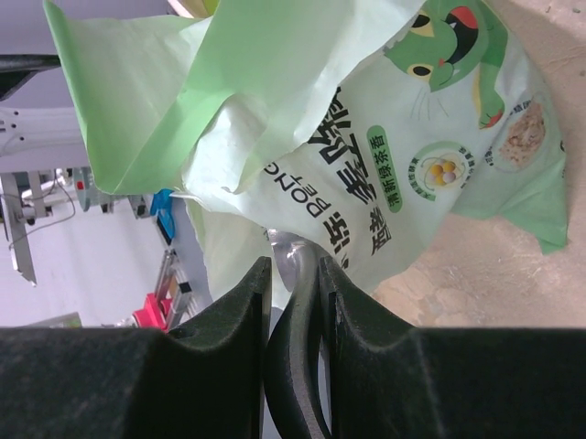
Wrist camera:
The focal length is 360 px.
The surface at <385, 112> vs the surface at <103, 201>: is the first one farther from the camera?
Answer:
no
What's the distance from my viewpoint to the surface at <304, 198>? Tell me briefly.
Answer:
The depth of the surface at <304, 198> is 0.155 meters.
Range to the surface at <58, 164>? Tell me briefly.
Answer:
Measured from the camera, the surface at <58, 164> is 1.101 meters away.
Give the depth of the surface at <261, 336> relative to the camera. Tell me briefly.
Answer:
The camera is separated from the surface at <261, 336> by 0.106 meters.
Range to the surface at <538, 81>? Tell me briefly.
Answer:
Measured from the camera, the surface at <538, 81> is 0.206 meters away.
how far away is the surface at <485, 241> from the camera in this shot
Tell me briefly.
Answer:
The surface at <485, 241> is at a depth of 0.318 meters.
